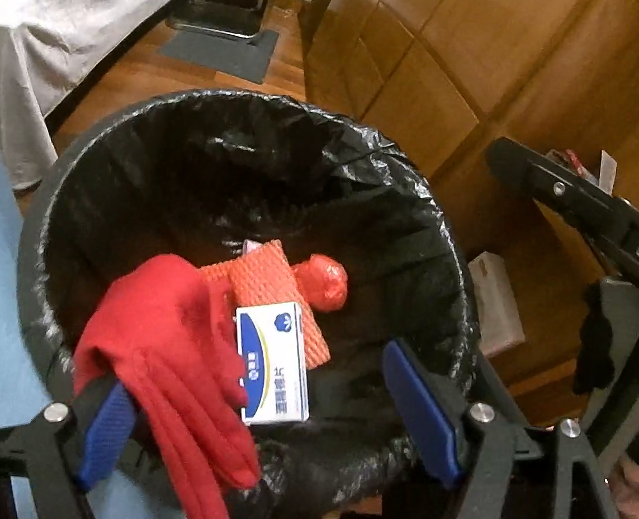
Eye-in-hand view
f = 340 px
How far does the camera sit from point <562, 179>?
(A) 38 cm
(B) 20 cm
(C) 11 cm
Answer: C
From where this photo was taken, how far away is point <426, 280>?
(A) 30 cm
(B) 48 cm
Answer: A
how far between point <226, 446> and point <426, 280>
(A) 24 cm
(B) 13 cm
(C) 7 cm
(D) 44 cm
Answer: A
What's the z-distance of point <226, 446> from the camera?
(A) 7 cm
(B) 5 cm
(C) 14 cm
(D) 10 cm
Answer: D
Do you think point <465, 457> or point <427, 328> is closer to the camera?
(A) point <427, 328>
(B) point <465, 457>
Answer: B
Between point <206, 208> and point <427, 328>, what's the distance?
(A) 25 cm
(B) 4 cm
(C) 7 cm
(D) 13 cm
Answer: A
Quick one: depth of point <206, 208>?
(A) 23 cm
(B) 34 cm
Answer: B
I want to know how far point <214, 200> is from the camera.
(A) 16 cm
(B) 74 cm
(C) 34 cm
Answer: C
